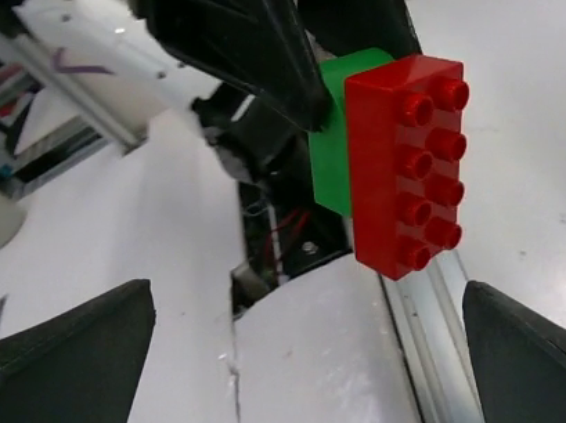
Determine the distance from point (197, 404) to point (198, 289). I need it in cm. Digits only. 12.4
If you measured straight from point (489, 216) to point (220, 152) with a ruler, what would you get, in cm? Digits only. 23.1
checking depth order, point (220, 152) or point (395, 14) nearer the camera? point (395, 14)
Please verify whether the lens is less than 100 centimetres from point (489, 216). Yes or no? yes
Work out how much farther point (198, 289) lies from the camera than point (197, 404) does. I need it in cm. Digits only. 8.5
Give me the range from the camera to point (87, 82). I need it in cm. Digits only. 77.5
